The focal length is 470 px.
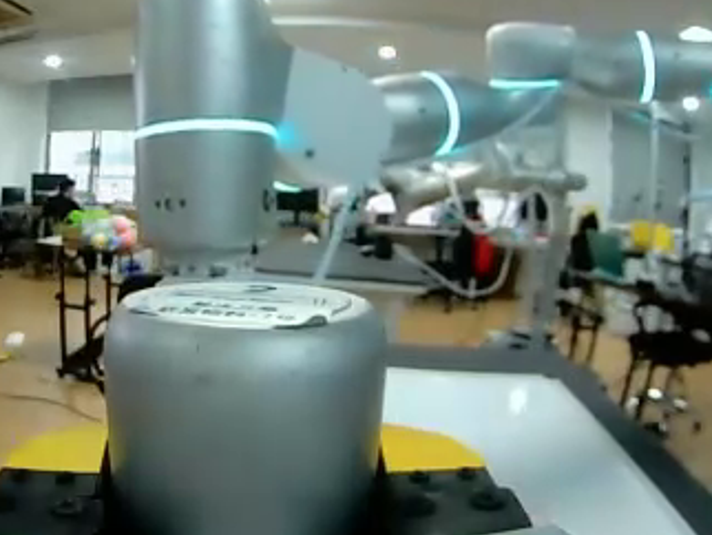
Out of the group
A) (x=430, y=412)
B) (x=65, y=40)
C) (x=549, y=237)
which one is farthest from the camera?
(x=65, y=40)

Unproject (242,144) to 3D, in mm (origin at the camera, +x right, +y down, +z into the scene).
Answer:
(-68, -75, 273)

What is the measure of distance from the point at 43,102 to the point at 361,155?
6.24 meters

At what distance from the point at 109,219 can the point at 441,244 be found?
3.52 meters

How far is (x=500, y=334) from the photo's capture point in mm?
2540

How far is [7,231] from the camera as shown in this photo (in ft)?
13.05

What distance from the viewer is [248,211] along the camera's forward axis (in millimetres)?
283

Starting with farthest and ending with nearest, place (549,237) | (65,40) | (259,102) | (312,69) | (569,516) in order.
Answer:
(65,40) > (549,237) > (569,516) > (312,69) > (259,102)

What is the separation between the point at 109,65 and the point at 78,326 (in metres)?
3.19

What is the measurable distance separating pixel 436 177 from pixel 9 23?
4.02 meters

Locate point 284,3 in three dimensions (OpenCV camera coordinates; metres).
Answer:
(-0.502, -2.141, 3.345)

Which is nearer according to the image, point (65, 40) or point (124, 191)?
point (65, 40)

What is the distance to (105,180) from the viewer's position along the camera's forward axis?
15.133 feet

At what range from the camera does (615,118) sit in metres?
4.62

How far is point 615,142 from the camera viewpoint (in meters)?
4.65

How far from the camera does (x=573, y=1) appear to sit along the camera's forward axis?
2.90m

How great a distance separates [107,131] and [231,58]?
5271 millimetres

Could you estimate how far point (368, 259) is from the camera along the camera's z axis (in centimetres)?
214.2

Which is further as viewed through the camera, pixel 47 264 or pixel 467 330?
pixel 47 264

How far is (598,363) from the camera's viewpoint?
2935 mm

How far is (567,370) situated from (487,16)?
3554 millimetres

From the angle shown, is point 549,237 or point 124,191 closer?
point 549,237

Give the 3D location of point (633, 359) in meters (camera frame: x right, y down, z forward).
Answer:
(1.416, 0.475, 2.029)
